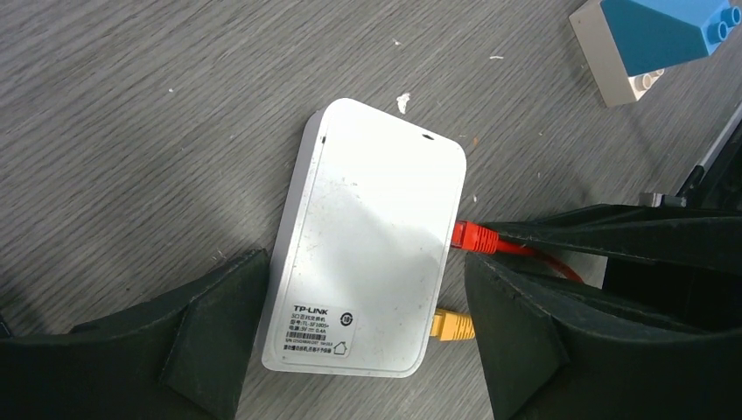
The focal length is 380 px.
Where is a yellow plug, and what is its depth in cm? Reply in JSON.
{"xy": [451, 328], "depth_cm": 17.7}
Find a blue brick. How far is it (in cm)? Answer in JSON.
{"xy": [668, 32], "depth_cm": 19.1}
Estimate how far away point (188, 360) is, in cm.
8.5
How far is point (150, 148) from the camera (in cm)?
13.3
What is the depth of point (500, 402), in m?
0.108
